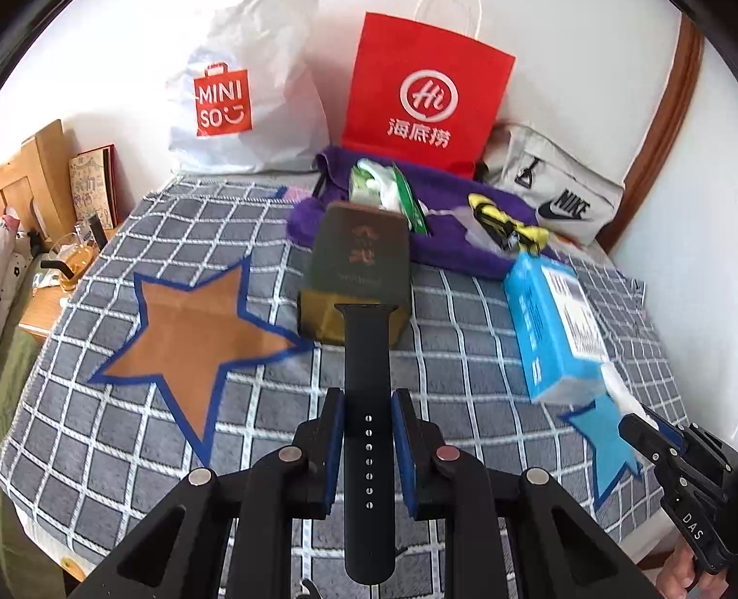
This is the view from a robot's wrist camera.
Estimate, in the real 3D scene, the distance from the dark navy watch strap near [368, 372] to the blue box near [554, 325].
(A) 0.04 m
(B) 0.19 m
(C) 0.09 m
B

If I'm looking through this camera, how far away is point [241, 494]?
(A) 0.06 m
(B) 0.03 m
A

Quick sanity check: the Miniso bag near [236, 94] more than 0.15 m out from the camera?
(A) No
(B) Yes
B

Depth estimate for the grey checked bedspread near [419, 325], please.
(A) 0.12 m
(B) 0.27 m
(C) 0.18 m
(D) 0.08 m
B

what depth is the dark navy watch strap near [368, 372] at
(A) 0.01 m
(B) 0.13 m
(C) 0.06 m
(D) 0.03 m
B

Tell me if the Nike bag near [554, 190] is farther away than the blue box near [554, 325].
(A) No
(B) Yes
B

Say the depth of the red paper bag near [424, 94].
(A) 1.17 m
(B) 0.64 m
(C) 0.35 m
(D) 0.19 m
C

Pick the nearer of point [594, 253] and point [611, 256].
(A) point [611, 256]
(B) point [594, 253]
B

